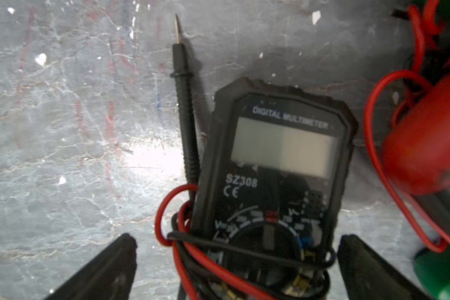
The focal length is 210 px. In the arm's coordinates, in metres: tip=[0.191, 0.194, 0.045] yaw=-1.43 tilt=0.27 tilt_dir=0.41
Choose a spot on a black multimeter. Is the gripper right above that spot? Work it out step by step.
Black multimeter: pixel (280, 146)
Going straight down, the gripper lands at: (243, 243)
Error right in the picture ≈ 0.014 m
Error up in the picture ≈ 0.043 m
Picture right, in the arm's axes = (cos(yaw), sin(yaw)) = (cos(-1.43), sin(-1.43)) = (0.140, -0.990)
Picture up, in the arm's axes = (-sin(yaw), cos(yaw)) = (0.990, 0.140)
Move = error right × picture right + error up × picture up = 0.014 × (0.140, -0.990) + 0.043 × (0.990, 0.140) = (0.045, -0.008) m
New position = tip + move = (0.191, 0.194) + (0.045, -0.008) = (0.236, 0.186) m
Distance to move = √(0.045² + (-0.008)²) = 0.046 m
Lined up (within 0.02 m)? 0.046 ≥ 0.02, so no
